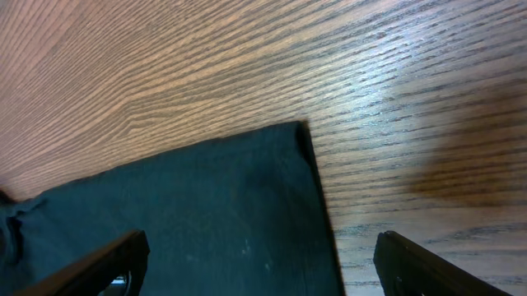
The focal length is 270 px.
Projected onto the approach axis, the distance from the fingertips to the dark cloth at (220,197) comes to 6.3cm.
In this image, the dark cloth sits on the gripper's left.
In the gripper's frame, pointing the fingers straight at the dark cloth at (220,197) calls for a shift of 2.5cm left and 2.5cm down.
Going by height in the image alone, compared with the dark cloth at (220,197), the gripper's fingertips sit lower.
